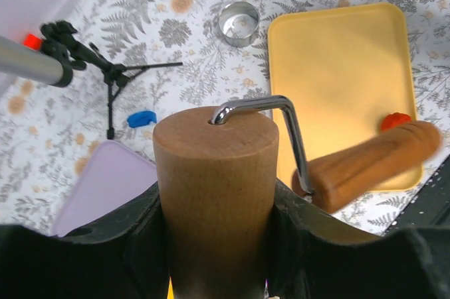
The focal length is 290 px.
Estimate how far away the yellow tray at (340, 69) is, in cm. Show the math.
Physical span ≈ 22.2 cm
Opposite edges: (271, 90), (411, 73)
Span in pixels = √((411 - 271)² + (90 - 73)²) = 141 px
Depth = focal length · physical span / span in pixels = 290 · 22.2 / 141 = 45.7 cm
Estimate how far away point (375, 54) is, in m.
0.47
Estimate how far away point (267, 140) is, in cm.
8.3
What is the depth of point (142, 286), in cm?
7.8
